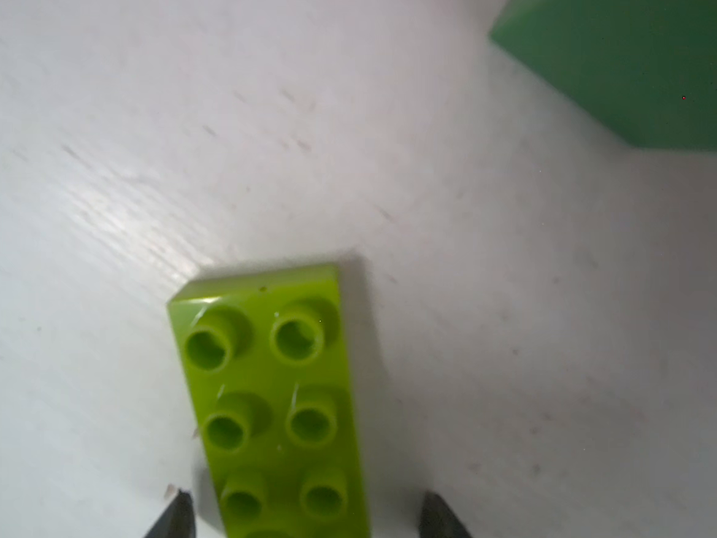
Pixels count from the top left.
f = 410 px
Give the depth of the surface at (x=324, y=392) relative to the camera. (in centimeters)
roughly 7.5 cm
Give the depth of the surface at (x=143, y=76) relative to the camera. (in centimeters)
roughly 6.9 cm
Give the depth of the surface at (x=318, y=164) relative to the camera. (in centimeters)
roughly 7.6 cm
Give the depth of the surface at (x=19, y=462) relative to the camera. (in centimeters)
roughly 8.9 cm
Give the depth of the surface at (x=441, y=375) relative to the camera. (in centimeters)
roughly 8.9 cm
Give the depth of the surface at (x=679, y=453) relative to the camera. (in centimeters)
roughly 9.8 cm
